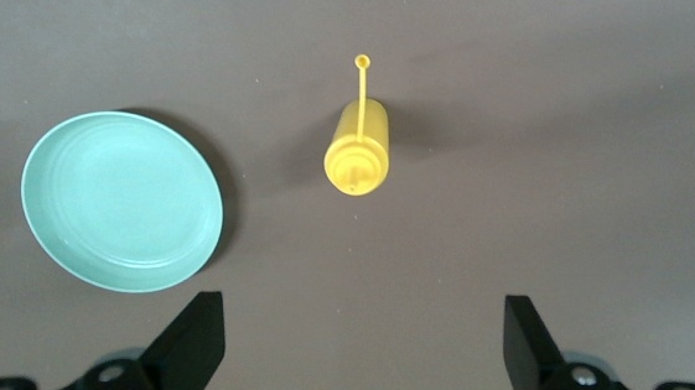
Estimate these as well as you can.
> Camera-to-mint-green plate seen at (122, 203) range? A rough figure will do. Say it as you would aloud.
Fifty centimetres
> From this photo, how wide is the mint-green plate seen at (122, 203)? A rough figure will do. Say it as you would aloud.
Twenty centimetres
